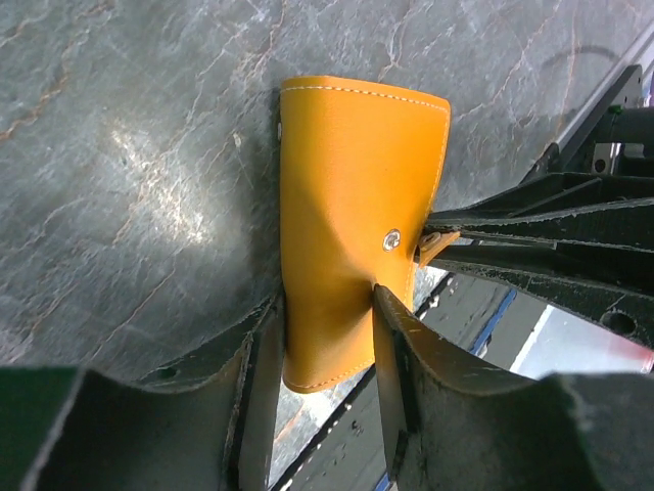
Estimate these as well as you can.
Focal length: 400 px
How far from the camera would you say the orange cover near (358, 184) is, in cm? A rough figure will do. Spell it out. thirteen centimetres
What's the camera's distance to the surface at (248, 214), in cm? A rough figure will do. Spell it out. fourteen centimetres
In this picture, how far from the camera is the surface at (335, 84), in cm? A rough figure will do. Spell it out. twelve centimetres
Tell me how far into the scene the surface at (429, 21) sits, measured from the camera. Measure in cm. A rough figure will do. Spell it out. nineteen centimetres
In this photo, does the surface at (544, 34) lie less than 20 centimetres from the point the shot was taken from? no
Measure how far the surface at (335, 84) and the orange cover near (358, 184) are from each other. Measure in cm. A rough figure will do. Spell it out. three centimetres
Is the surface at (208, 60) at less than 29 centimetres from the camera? yes
